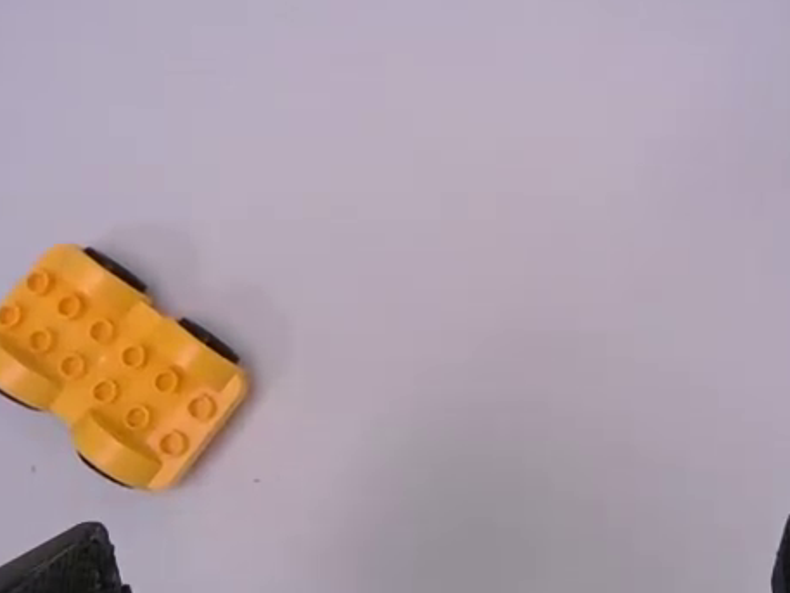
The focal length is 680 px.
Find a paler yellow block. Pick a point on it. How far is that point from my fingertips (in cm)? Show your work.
Where the fingertips would meet: at (447, 559), depth ~ 9.5 cm
Paler yellow block: at (78, 346), depth ~ 25.1 cm
Ahead = object depth - fingertip depth = 25.1 - 9.5 = 15.6 cm
Right of the fingertips ~ -13.6 cm
Down from the fingertips ~ -2.1 cm
Distance = sqrt(ahead**2 + right**2 + down**2) = sqrt(15.6**2 + (-13.6)**2 + (-2.1)**2) = 20.8 cm
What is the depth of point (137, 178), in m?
0.286
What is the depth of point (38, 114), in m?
0.291
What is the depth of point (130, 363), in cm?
24.9
